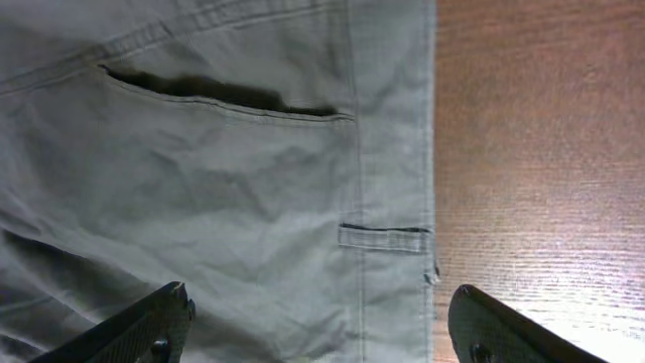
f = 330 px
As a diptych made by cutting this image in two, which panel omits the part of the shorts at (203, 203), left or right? right
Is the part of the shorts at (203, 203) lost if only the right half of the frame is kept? yes
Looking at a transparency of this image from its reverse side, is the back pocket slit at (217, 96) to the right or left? right
